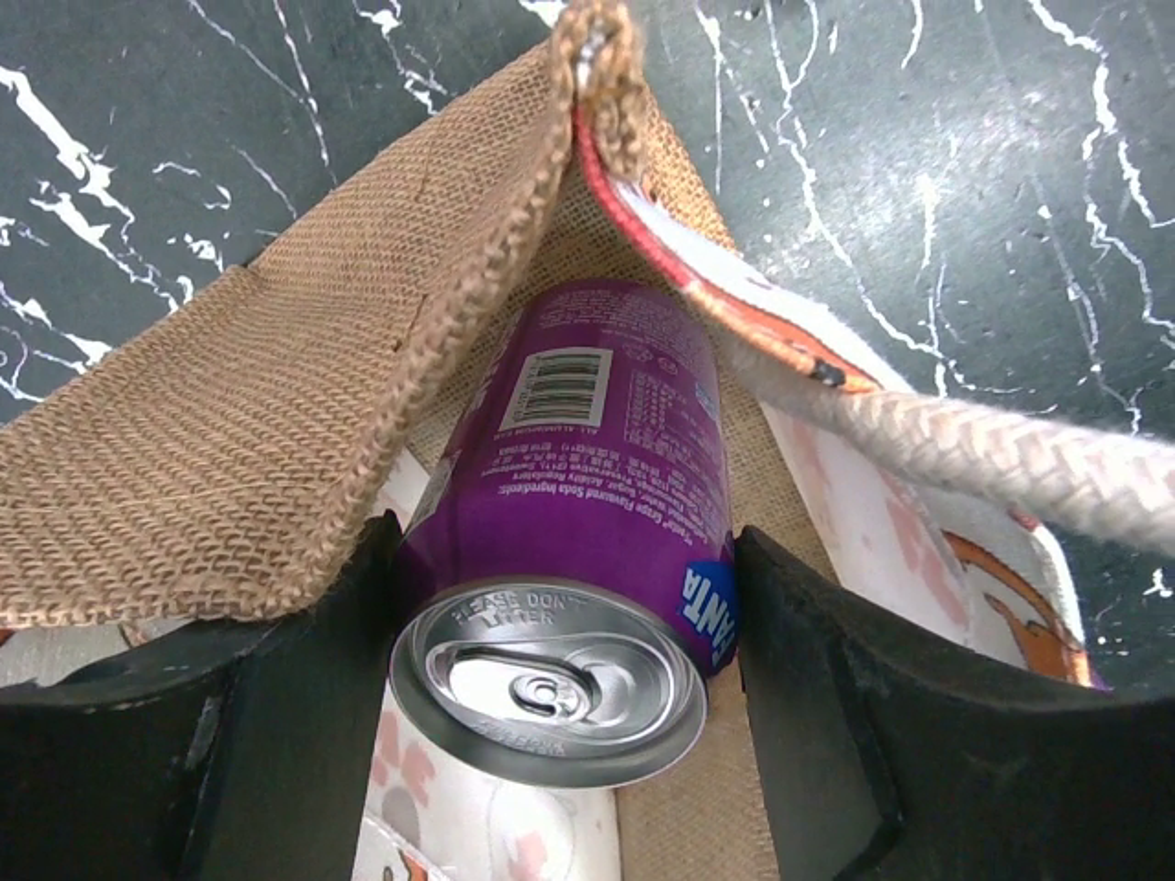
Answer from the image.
the purple soda can length estimate = 4.4 inches
the purple soda can aperture needed = 2.2 inches
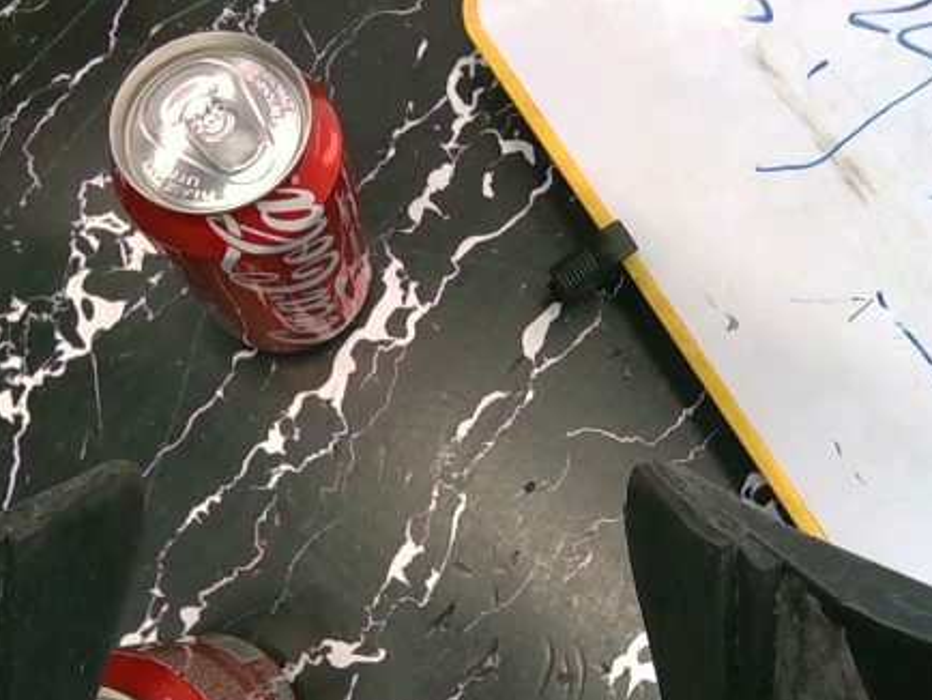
the red can at pixel column 226, row 142 aperture needed = 2.4 inches
